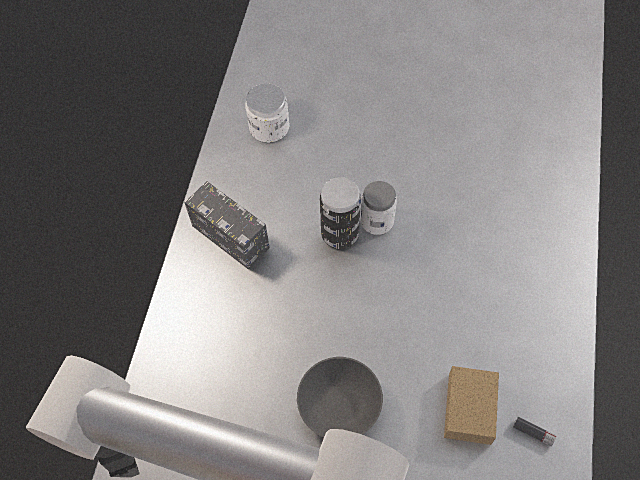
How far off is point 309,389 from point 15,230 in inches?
65.46

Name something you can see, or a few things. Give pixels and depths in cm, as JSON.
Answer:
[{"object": "bowl", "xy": [339, 396], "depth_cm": 135.9}, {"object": "box", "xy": [472, 405], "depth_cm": 130.4}]

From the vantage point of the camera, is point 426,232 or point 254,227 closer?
point 254,227

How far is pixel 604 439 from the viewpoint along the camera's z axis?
224.6 cm

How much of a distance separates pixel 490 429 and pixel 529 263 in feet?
1.17

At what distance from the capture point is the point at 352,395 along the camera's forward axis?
136.0cm

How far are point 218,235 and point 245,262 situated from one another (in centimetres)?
7.3

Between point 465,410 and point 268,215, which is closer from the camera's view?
point 465,410

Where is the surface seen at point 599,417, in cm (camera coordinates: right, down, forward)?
(82.9, 52.7, 227.7)

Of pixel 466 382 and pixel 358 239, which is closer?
pixel 466 382

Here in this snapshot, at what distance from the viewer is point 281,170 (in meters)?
1.60

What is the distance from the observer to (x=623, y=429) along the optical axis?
225.8 centimetres

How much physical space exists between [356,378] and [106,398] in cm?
56.1

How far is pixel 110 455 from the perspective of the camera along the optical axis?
1.06 meters

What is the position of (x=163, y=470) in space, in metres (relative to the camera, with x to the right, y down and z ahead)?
(-0.267, 0.393, 1.308)

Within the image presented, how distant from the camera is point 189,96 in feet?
9.49

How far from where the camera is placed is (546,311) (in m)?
1.43

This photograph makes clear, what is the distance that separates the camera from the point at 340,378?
1.37 metres
